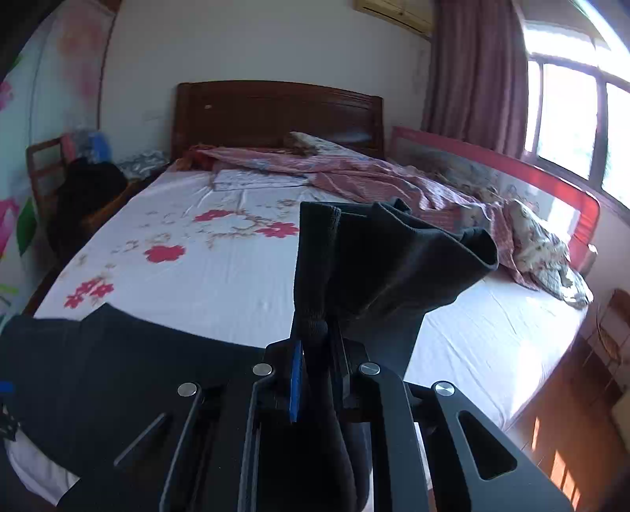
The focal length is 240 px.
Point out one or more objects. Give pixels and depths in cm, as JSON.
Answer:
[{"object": "red bed rail", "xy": [512, 166], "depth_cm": 88.1}, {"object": "crumpled pink quilt", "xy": [394, 185], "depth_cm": 82.4}, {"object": "pants", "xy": [118, 366], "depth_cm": 20.3}]

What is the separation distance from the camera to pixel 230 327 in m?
0.31

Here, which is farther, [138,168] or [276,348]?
[138,168]

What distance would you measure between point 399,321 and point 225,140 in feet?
6.21

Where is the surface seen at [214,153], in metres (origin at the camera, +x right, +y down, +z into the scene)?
(-0.564, -0.620, 1.186)

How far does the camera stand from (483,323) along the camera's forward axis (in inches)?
14.47

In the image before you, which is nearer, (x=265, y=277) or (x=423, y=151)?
(x=265, y=277)

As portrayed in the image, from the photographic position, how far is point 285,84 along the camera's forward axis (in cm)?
153.2

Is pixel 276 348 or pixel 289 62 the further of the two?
pixel 289 62

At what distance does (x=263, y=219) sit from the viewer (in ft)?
2.13

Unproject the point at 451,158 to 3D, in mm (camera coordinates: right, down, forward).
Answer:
(884, -682, 1292)

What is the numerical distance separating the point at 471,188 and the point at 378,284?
138.4 centimetres

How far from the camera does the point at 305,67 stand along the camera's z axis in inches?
59.53

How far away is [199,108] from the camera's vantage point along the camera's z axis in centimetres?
140.3

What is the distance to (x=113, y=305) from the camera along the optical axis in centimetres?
29.0

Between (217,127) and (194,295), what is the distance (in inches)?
65.98

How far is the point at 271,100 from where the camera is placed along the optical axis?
5.130 ft
